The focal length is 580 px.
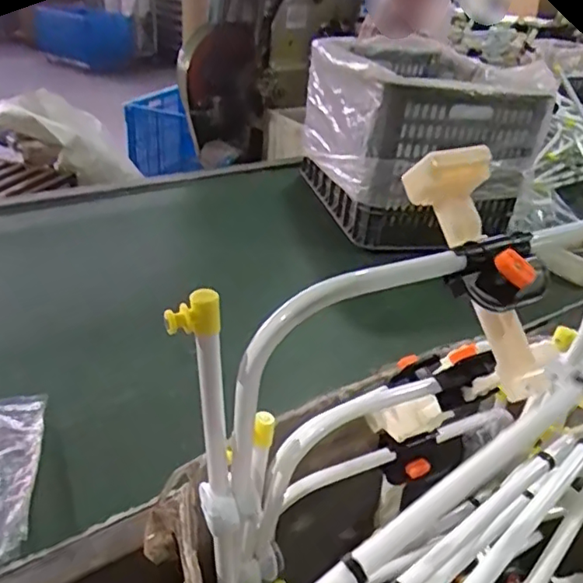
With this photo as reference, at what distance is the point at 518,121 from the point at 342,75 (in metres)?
0.42

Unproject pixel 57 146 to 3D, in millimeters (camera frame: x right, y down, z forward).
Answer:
(-861, -533, 2115)

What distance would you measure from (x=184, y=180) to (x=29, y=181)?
101.0 cm

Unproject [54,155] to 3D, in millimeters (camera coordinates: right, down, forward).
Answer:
(-915, -524, 2225)

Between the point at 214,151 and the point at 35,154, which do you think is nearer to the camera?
the point at 35,154

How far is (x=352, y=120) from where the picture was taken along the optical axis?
4.477ft

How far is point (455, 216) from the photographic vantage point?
1.506ft

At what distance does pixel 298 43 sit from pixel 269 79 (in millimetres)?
178

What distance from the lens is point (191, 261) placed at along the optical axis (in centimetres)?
185.4

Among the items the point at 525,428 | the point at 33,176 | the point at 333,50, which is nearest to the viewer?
the point at 525,428

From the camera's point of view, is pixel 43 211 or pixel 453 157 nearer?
pixel 453 157

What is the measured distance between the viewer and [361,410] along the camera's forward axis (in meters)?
0.55

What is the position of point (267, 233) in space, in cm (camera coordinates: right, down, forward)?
(-8.2, -19.3, 191.6)

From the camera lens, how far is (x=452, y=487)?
39.3 centimetres

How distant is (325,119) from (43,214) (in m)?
0.79

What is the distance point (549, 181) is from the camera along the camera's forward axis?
1.97 m

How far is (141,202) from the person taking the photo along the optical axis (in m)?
1.52

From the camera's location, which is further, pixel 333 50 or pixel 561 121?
pixel 561 121

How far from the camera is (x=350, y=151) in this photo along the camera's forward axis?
4.643 feet

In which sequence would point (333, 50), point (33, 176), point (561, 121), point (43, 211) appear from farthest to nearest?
point (33, 176), point (561, 121), point (333, 50), point (43, 211)

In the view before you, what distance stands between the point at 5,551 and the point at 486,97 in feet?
3.89

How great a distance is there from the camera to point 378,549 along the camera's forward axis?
1.214 feet

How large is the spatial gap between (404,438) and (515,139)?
91.7 centimetres
